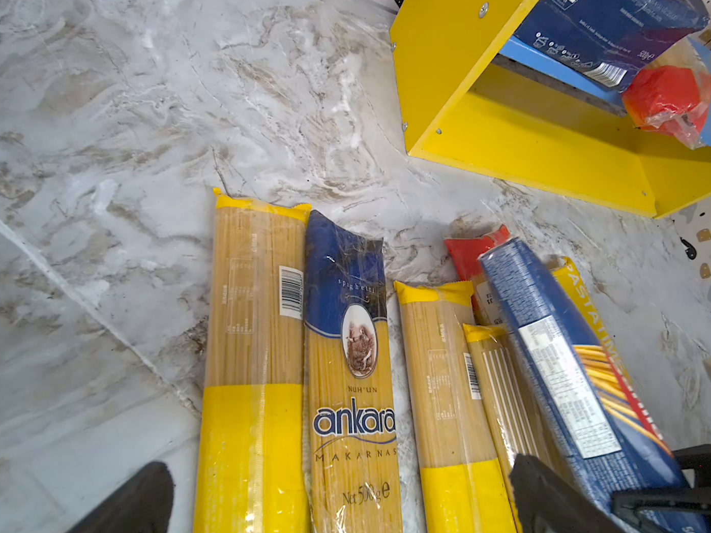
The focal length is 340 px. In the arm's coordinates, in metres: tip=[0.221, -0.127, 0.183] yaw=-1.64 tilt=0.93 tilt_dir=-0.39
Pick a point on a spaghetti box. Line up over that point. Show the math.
Spaghetti box: pixel (610, 17)
Spot straight below the gripper: (252, 461)
Error right in the image ≈ 0.220 m
Error up in the image ≈ 0.294 m
Image right, in the arm's axes = (cos(yaw), sin(yaw)) = (cos(-1.64), sin(-1.64)) = (-0.069, -0.998)
Image up, in the arm's axes = (-sin(yaw), cos(yaw)) = (0.998, -0.069)
Move = error right · image right + error up · image up = 0.220 · (-0.069, -0.998) + 0.294 · (0.998, -0.069) = (0.278, -0.240) m
New position = tip + move = (0.221, -0.127) + (0.278, -0.240) = (0.499, -0.367) m
Distance to move = √(0.278² + (-0.240)²) = 0.367 m
Lined up before moving (within 0.02 m)? 0.367 ≥ 0.02, so no
